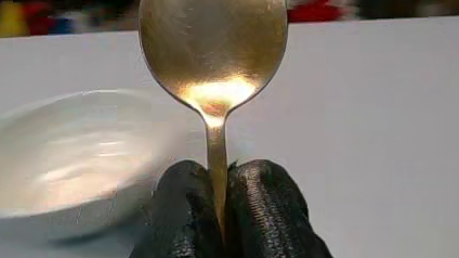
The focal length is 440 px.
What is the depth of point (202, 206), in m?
0.078
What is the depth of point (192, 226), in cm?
7.1
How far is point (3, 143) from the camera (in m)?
0.340
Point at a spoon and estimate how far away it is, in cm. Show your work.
Pixel: (211, 14)
Endpoints: (143, 48), (265, 85)
Span in the image = √((265 - 143)² + (85 - 48)²) = 127 px
Real span ≈ 3.6 cm
Distance = focal length × real span / span in the image = 440 × 3.6 / 127 = 12.5 cm
